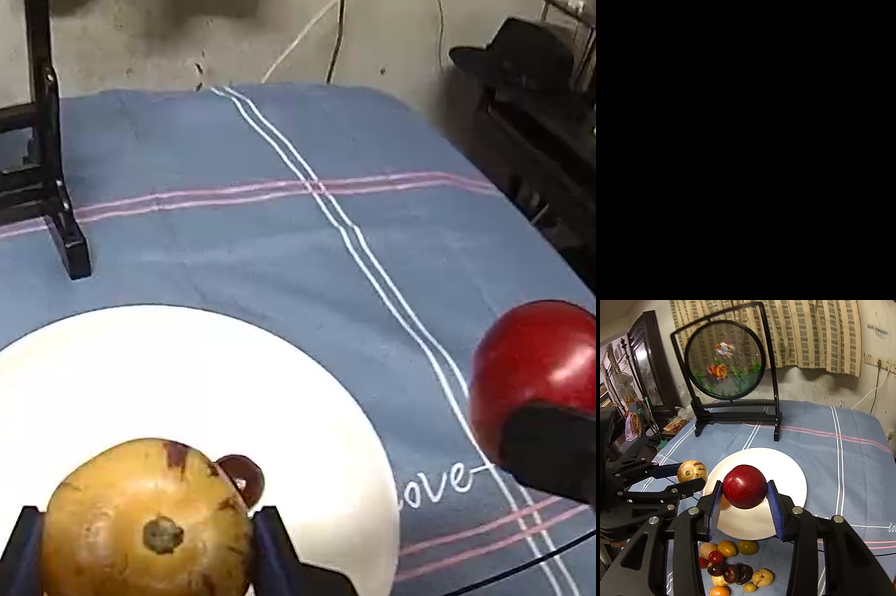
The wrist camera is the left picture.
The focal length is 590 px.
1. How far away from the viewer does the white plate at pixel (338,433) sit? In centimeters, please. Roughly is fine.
33 cm
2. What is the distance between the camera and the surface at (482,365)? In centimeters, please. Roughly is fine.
12 cm
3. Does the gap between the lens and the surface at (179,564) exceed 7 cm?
yes
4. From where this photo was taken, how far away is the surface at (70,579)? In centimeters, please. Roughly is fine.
9 cm
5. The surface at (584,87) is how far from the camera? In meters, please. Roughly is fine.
1.38 m
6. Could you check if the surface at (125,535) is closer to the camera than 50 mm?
no
